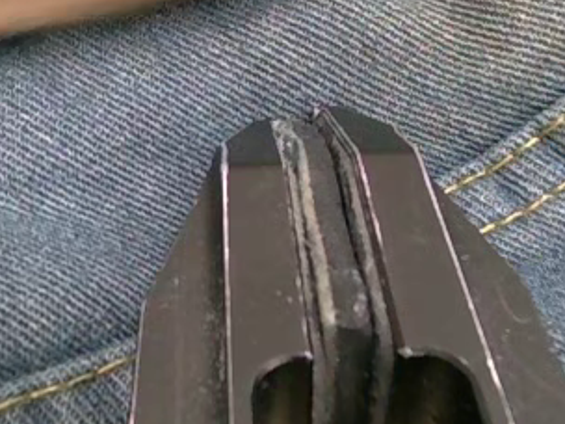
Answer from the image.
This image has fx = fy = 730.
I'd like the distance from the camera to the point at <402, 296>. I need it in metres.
The depth of the point at <402, 296> is 0.063m.
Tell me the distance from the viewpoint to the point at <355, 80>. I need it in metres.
The distance from the camera to the point at <355, 80> is 0.104m.
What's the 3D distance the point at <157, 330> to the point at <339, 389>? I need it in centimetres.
The actual distance between the point at <157, 330> and the point at <339, 389> is close to 1.7cm.
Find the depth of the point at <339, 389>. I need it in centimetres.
The point at <339, 389> appears at a camera distance of 6.4cm.
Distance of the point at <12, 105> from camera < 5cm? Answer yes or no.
No
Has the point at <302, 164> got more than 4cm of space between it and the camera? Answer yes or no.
Yes
